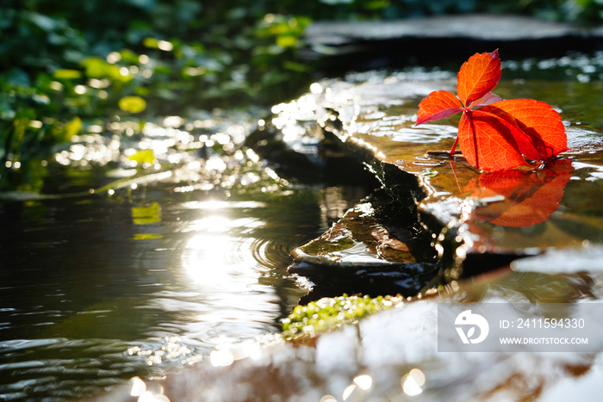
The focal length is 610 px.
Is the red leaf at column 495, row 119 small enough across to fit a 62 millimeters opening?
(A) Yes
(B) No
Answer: B
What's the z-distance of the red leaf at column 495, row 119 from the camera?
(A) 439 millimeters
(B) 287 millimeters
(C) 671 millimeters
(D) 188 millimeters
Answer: A
